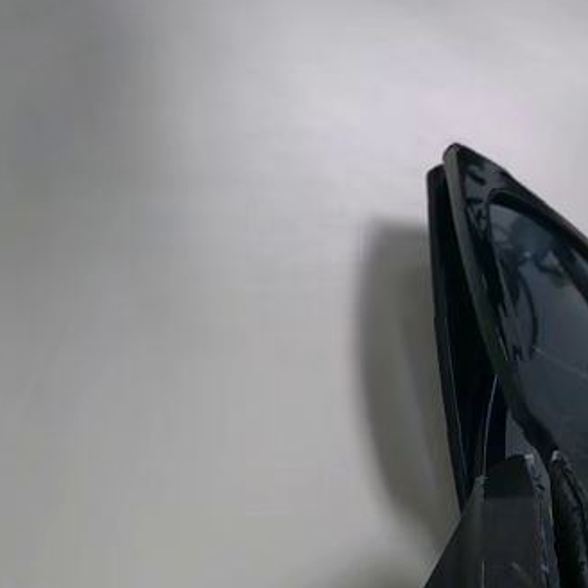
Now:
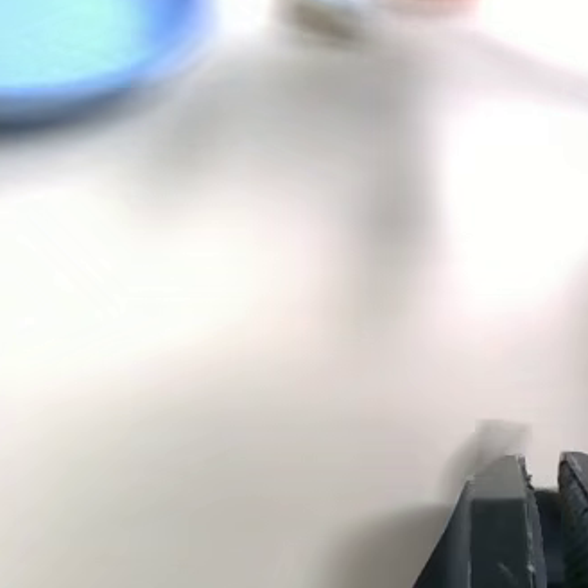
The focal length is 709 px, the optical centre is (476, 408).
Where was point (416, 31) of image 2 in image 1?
out of view
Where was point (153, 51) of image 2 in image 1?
out of view
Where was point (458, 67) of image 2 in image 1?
out of view
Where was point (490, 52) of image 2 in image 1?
out of view
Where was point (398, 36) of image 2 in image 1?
out of view
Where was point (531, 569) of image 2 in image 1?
on the gripper
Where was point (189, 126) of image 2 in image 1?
out of view
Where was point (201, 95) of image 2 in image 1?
out of view
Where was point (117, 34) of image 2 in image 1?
out of view
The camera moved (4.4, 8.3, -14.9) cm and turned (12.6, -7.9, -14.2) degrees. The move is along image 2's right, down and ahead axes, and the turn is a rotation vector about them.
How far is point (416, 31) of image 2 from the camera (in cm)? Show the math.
In image 1: out of view, so can't triangulate
Estimated depth ≈ 37.5 cm
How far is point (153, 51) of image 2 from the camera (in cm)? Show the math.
In image 1: out of view, so can't triangulate
Estimated depth ≈ 27.1 cm
